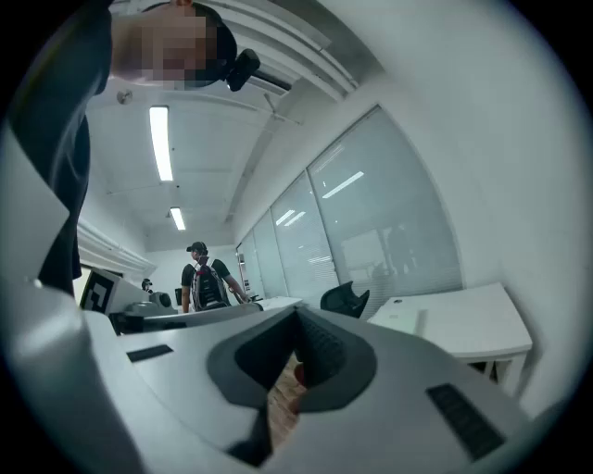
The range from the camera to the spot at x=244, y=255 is 382 cm.
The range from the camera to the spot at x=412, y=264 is 86 cm.
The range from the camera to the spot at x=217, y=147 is 201 cm.
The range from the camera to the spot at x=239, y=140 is 205 cm.
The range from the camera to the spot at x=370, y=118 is 97 cm.
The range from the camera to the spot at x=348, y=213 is 128 cm.
